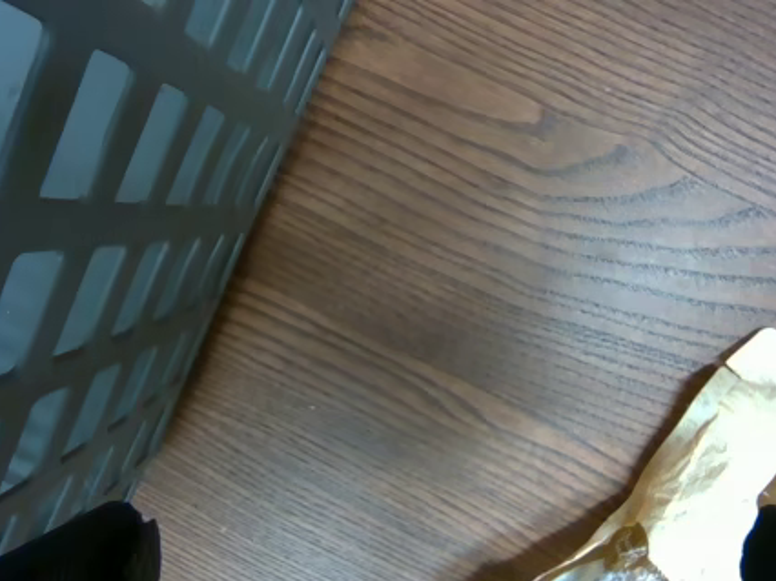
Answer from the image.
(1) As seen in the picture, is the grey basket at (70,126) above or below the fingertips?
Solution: above
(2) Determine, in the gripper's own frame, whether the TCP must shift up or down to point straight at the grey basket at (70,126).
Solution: up
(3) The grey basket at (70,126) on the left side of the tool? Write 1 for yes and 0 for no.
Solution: 1
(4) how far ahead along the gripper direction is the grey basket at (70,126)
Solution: 0.029 m
